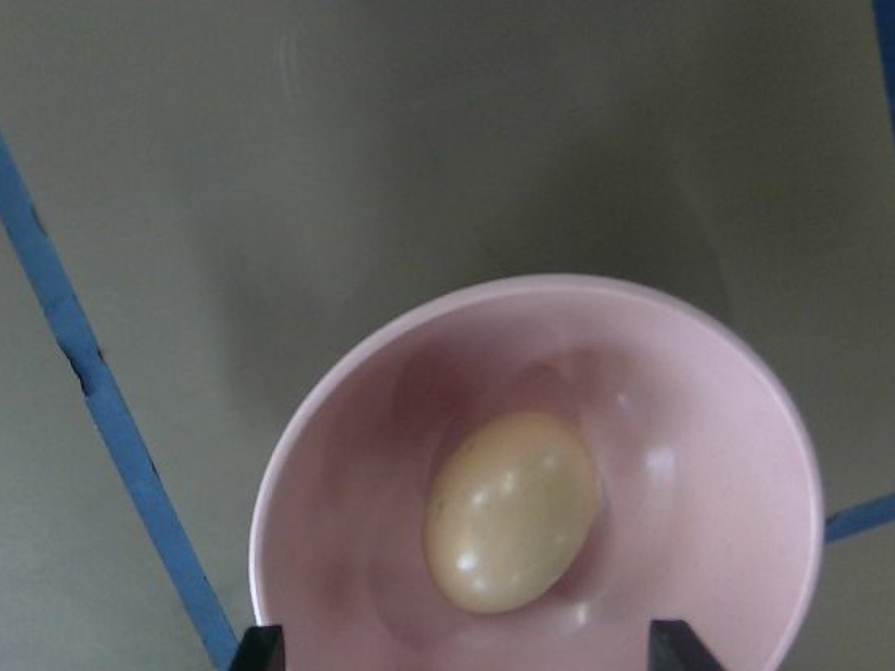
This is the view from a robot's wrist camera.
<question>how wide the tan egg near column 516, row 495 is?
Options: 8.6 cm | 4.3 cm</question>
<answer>4.3 cm</answer>
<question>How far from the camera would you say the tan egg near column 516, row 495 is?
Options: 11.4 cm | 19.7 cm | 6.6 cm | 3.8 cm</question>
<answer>19.7 cm</answer>
